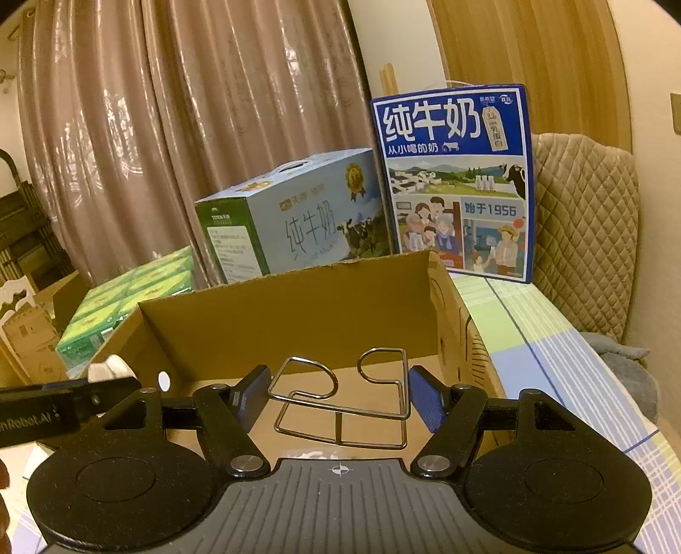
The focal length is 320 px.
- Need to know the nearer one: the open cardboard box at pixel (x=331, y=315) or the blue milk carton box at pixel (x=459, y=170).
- The open cardboard box
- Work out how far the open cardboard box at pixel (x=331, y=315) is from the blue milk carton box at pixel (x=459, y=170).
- 0.264 m
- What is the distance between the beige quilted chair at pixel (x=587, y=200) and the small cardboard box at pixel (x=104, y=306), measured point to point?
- 0.895 m
